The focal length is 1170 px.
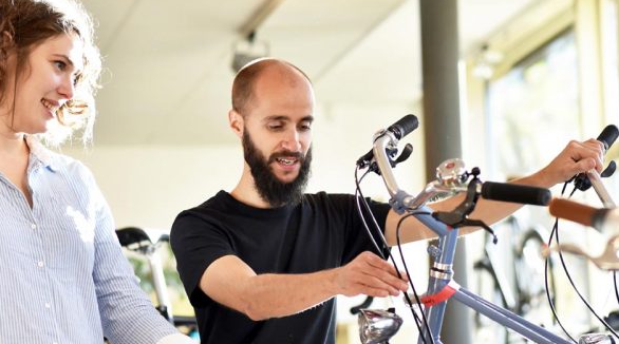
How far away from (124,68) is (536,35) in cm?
261

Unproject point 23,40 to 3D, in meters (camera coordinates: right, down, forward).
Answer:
(-0.48, -0.22, 1.97)

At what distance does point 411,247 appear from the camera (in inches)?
323

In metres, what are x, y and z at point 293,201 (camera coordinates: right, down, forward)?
(-0.03, 0.06, 2.39)

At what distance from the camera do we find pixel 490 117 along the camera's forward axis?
8315 mm

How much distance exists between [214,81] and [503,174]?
216cm

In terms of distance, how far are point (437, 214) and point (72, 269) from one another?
622 millimetres

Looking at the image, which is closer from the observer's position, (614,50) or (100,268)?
(100,268)

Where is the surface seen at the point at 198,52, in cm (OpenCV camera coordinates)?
(-65, -70, 681)

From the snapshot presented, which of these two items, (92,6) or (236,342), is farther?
(92,6)

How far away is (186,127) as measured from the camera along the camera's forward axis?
8905 mm

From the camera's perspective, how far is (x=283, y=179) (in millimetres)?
2341

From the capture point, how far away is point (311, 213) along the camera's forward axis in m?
2.46

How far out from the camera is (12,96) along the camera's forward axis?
194 centimetres

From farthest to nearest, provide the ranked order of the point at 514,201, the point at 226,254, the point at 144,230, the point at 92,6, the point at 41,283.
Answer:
1. the point at 92,6
2. the point at 144,230
3. the point at 226,254
4. the point at 41,283
5. the point at 514,201

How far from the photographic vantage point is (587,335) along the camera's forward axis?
2.20 meters

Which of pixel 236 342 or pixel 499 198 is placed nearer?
pixel 499 198

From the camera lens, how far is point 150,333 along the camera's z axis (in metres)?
2.00

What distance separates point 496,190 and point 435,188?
193mm

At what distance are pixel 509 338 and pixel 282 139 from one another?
4966mm

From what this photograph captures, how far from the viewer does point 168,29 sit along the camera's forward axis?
20.8 ft

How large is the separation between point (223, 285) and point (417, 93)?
22.7 feet

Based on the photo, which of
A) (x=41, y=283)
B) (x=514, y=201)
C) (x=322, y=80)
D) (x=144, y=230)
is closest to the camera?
(x=514, y=201)
